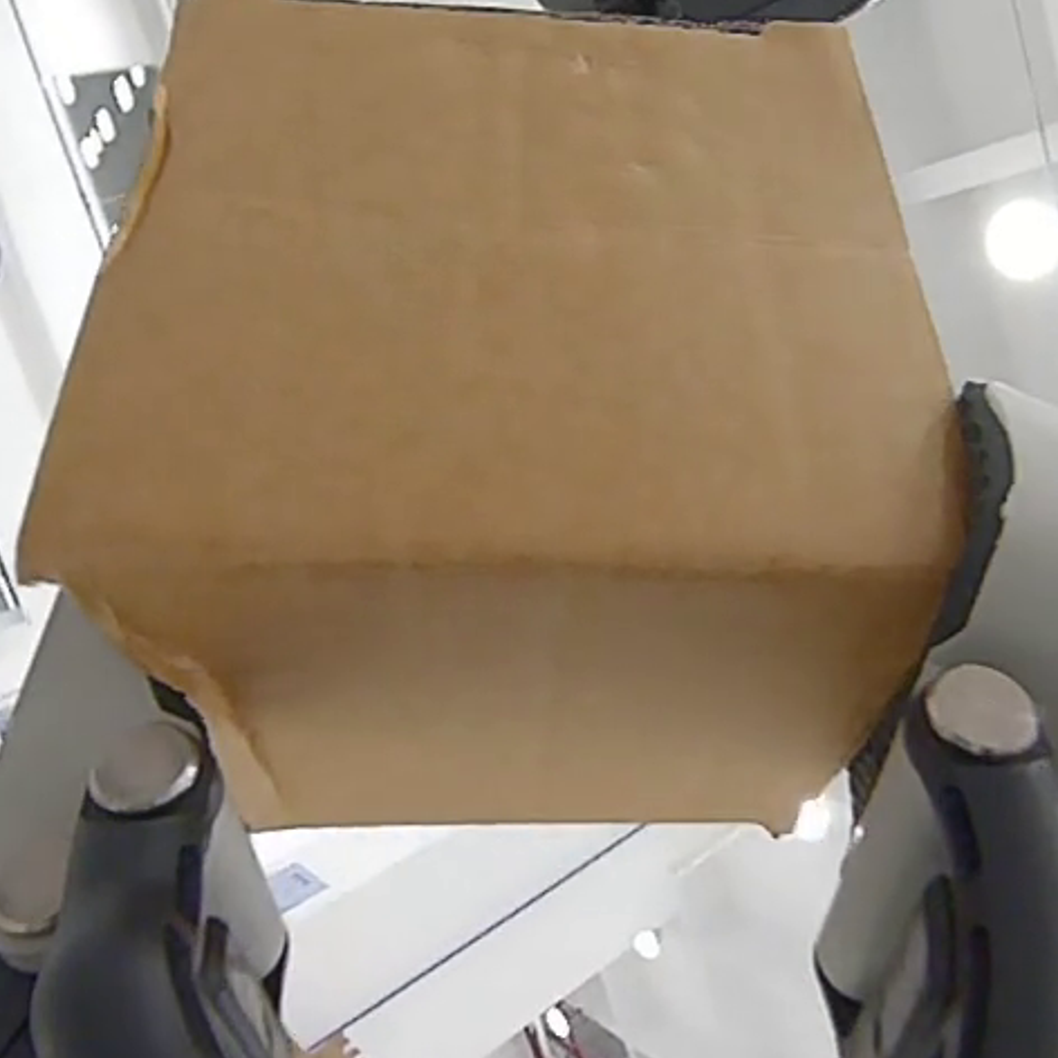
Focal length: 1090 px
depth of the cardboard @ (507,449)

9 cm

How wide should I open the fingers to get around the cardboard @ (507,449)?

8 cm

